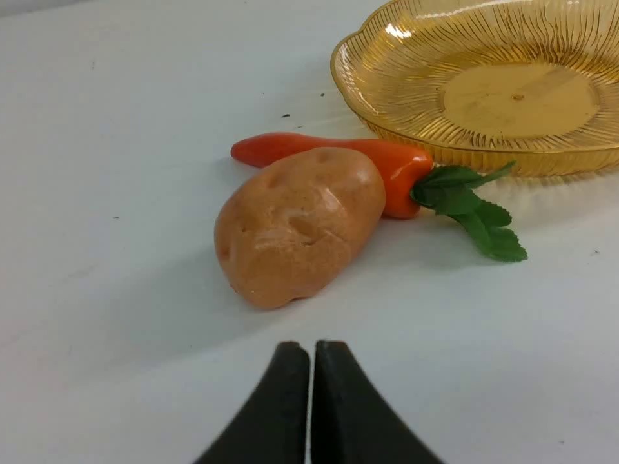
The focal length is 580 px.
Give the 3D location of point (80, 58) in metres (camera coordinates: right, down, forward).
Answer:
(-0.221, -0.168, 0.564)

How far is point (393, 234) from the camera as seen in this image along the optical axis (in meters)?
0.321

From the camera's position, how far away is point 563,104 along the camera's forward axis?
393 mm

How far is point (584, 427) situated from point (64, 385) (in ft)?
0.734

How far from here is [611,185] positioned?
0.332m

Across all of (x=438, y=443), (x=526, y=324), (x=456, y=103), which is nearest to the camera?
(x=438, y=443)

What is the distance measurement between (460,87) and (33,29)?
0.485 meters

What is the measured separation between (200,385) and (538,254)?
178mm

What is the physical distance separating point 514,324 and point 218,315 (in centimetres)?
14.1

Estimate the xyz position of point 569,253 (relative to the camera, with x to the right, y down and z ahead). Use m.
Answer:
(0.130, 0.011, 0.296)

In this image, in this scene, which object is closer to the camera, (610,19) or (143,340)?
(143,340)

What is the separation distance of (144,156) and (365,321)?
220 mm

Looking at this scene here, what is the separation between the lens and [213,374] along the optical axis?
26.4cm

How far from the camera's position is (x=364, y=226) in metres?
0.283

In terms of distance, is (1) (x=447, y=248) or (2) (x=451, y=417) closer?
(2) (x=451, y=417)

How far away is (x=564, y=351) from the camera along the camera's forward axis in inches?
9.94

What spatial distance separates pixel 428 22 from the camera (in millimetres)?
450

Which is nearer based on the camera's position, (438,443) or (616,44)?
(438,443)

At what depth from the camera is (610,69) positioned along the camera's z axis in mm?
411

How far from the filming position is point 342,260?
0.919 ft

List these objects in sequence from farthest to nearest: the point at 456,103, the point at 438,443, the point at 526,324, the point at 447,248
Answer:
the point at 456,103, the point at 447,248, the point at 526,324, the point at 438,443

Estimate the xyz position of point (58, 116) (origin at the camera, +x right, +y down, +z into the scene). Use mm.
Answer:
(-206, -95, 477)
